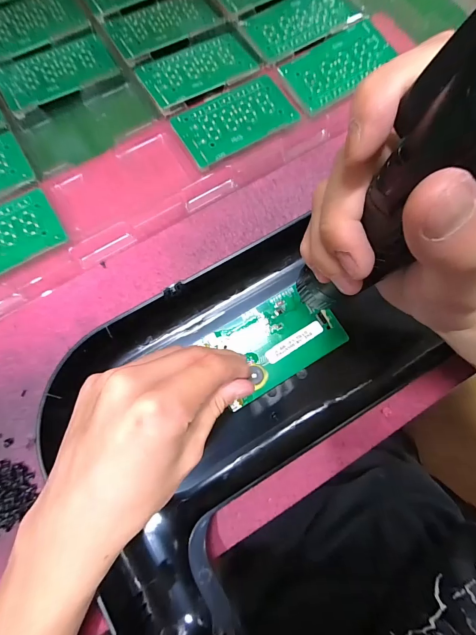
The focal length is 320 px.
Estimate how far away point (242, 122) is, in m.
0.29
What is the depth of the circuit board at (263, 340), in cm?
24.8
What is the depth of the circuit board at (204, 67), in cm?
30.6
